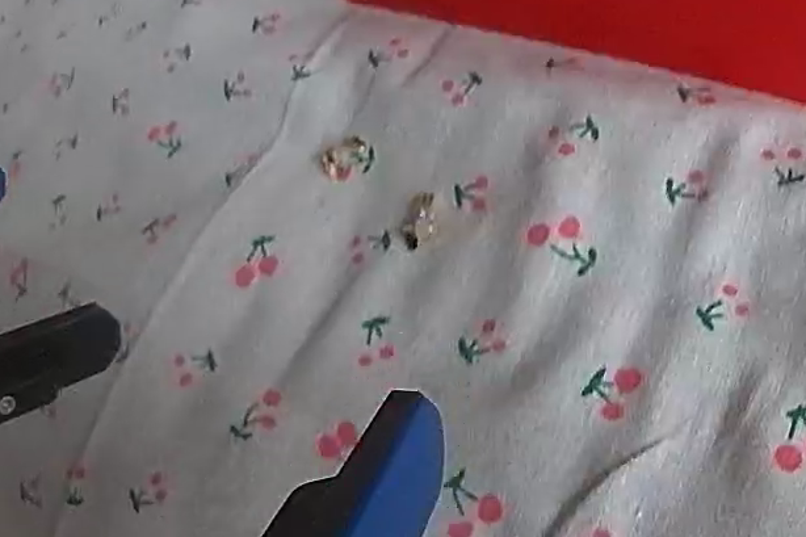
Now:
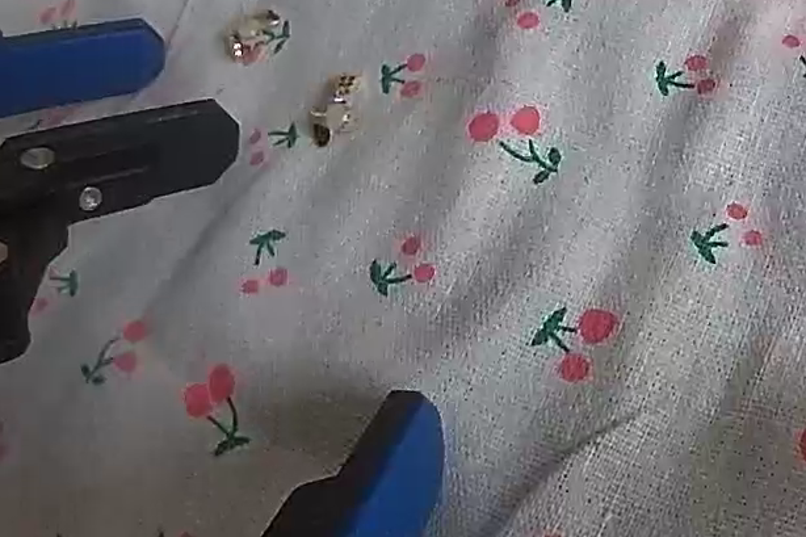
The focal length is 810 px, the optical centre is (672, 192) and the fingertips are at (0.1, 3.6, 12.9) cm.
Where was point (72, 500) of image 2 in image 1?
[229, 528]
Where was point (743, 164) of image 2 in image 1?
[733, 254]
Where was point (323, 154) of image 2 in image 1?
[413, 257]
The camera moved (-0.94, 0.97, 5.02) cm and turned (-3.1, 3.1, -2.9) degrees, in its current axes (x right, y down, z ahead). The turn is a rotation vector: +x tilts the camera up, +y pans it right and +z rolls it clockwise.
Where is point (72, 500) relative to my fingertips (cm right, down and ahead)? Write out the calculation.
Same point in image 1: (229, 528)
Lens distortion: too large to triangulate
Depth by eye ≈ 11.2 cm
Right of the camera ≈ -11.2 cm
Down from the camera ≈ 5.7 cm
From the fingertips = (right, down, depth) - fingertips = (-11.2, 5.7, 11.2) - (0.1, 3.6, 12.9) = (-11.3, 2.1, -1.7) cm
If I closed now, would that point be between the fingertips? no
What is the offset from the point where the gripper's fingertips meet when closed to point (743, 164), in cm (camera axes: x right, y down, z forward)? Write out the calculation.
Same point in image 1: (733, 254)
Lens distortion: small
With the camera's turn undone = (733, 254) rotated by (3.1, -3.1, 2.9) degrees = (687, 212)
Parallax in x = 687 - 743 = -56 px
Pixels from centre = 687 - 672 = 15 px
Depth = (focal length · move right - pixels from centre · move ahead) / parallax = (810 · (-0.94) - 15 · 5.02) / (-56) = (-761.4 - 75.3) / (-56) = -836.7 / (-56) = 14.9 cm
Right of the camera = (x - centre x) · depth / focal length = (743 - 672) · 14.9 / 810 = 1.3 cm
Down from the camera = (y - centre y) · depth / focal length = (164 - 192) · 14.9 / 810 = -0.5 cm
From the fingertips = (right, down, depth) - fingertips = (1.3, -0.5, 14.9) - (0.1, 3.6, 12.9) = (1.2, -4.1, 2.0) cm
If I closed now, would that point be between the fingertips? no
